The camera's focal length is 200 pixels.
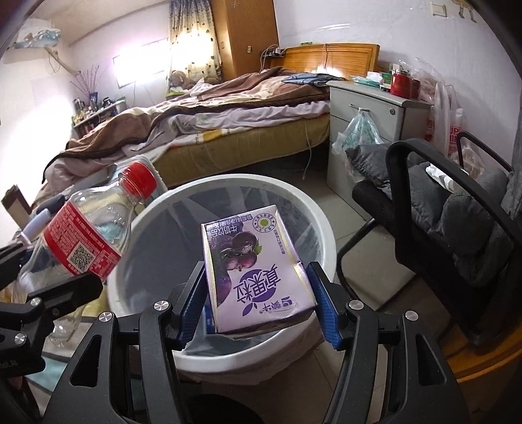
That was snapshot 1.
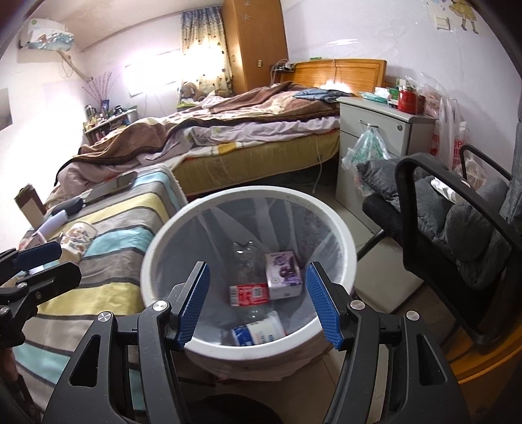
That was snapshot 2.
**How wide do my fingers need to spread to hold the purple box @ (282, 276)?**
It's about 5 centimetres across.

